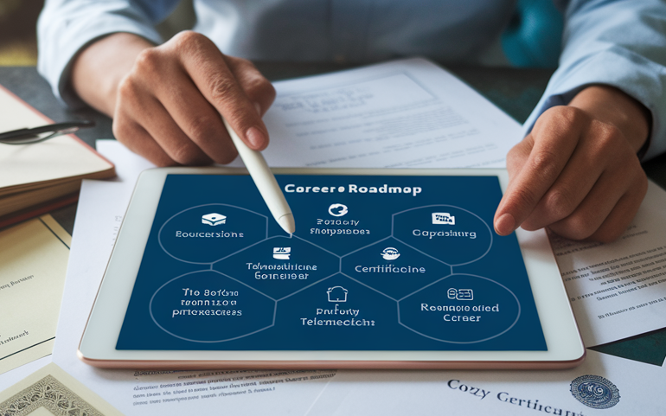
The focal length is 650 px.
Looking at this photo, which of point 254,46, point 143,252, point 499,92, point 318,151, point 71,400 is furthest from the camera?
point 254,46

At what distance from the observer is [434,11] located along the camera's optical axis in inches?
37.7

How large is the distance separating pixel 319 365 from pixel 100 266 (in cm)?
20

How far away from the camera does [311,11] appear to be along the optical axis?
0.96 metres

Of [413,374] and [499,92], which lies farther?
[499,92]

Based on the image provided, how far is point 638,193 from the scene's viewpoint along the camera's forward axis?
0.59m

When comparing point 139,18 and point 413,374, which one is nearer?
point 413,374

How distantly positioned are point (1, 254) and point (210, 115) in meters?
0.22

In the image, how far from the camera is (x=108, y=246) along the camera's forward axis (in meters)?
0.52

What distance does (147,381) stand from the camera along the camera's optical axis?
42cm

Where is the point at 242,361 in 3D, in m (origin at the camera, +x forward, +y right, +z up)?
(0.42, -0.06, -0.10)

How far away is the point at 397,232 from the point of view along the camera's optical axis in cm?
53

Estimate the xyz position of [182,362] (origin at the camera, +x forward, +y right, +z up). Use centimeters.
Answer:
(42, -10, -10)

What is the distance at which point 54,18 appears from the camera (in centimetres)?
82

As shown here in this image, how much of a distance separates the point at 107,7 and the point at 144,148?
281mm

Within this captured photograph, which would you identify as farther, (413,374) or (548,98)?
(548,98)

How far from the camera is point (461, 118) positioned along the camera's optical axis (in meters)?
0.73

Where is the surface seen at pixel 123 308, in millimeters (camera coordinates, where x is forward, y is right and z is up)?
(452, -150, -72)

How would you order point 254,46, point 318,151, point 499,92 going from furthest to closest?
1. point 254,46
2. point 499,92
3. point 318,151

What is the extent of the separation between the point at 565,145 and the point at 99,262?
15.8 inches

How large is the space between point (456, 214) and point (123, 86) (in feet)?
1.14

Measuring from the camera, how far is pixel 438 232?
0.53 meters

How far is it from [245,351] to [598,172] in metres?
0.34
